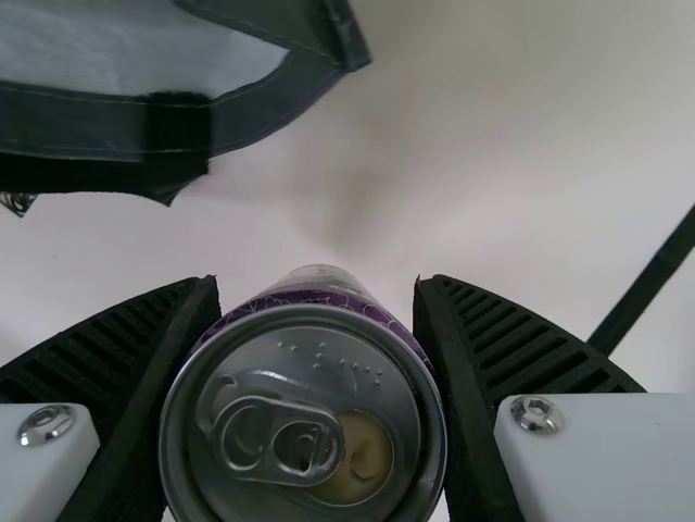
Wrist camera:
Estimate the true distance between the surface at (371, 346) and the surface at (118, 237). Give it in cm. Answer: Around 28.4 cm, point to point.
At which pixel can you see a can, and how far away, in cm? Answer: (305, 413), 7.6 cm
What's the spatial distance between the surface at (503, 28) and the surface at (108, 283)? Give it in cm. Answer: It comes to 33.5 cm.
